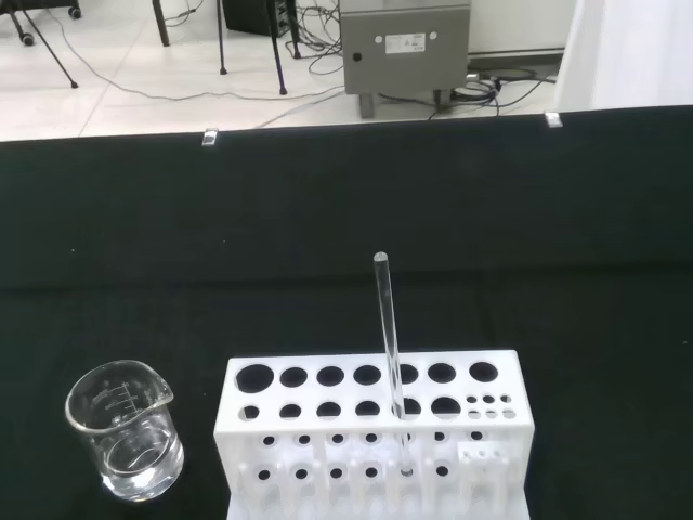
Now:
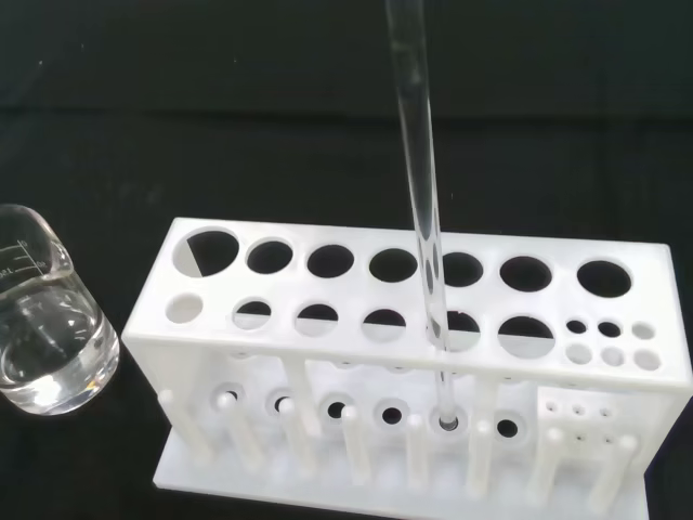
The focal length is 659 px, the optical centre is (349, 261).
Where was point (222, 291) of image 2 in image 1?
[269, 400]
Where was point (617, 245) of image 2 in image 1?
[488, 352]
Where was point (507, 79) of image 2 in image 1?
[416, 244]
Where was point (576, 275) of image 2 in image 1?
[468, 371]
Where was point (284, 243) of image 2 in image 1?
[300, 368]
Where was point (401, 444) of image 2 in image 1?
[379, 487]
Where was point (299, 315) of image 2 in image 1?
[318, 409]
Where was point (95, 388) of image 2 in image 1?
[173, 477]
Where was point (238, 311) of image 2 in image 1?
[281, 410]
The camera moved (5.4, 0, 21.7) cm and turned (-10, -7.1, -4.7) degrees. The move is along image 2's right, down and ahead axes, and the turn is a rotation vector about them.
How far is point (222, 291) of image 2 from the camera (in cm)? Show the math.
In image 1: (269, 400)
Lens distortion: small
Without the rotation = (269, 400) rotated by (10, 7.1, 4.7) degrees = (346, 279)
Parallax in x = 346 - 222 = 124 px
Pixels from centre = 346 - 349 = -3 px
Depth = (focal length * move right - pixels from centre * move ahead) / parallax = (659 * 5.4 - (-3) * 21.7) / 124 = (3558.6 - (-65.1)) / 124 = 3623.7 / 124 = 29.2 cm
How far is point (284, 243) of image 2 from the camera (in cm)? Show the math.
In image 1: (300, 368)
Lens distortion: small
Without the rotation = (300, 368) rotated by (10, 7.1, 4.7) degrees = (378, 251)
Parallax in x = 378 - 284 = 94 px
Pixels from centre = 378 - 349 = 29 px
Depth = (focal length * move right - pixels from centre * move ahead) / parallax = (659 * 5.4 - 29 * 21.7) / 94 = (3558.6 - 629.3) / 94 = 2929.3 / 94 = 31.2 cm
